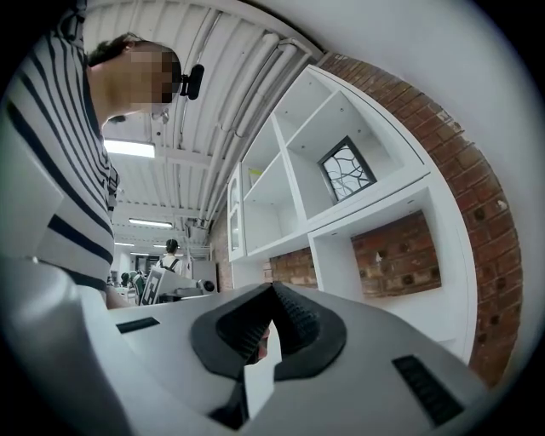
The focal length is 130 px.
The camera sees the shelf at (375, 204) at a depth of 8 in.
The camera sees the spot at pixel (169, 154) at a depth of 61 in.
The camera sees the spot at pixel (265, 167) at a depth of 36 in.
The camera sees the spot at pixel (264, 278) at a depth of 34 in.
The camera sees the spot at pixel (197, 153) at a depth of 70 in.
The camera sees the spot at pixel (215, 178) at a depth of 83 in.
